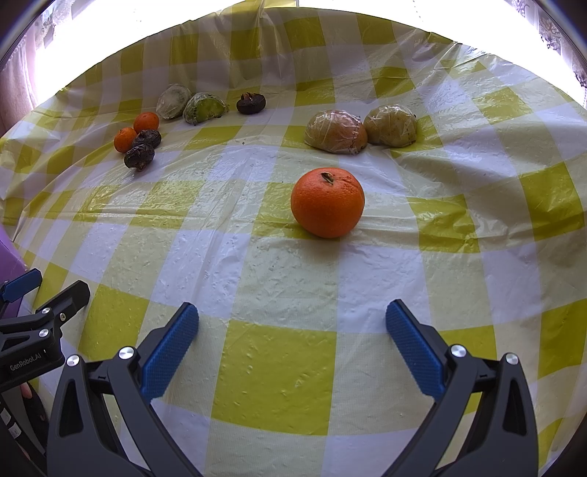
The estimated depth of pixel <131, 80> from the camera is 251 mm.
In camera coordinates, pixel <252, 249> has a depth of 140 mm.
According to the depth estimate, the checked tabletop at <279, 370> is 97 mm from the camera.
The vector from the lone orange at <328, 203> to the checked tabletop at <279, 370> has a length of 90 mm.
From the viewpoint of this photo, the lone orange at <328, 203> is 120 mm away.
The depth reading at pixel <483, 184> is 133 mm.
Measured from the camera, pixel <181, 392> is 87 mm away.
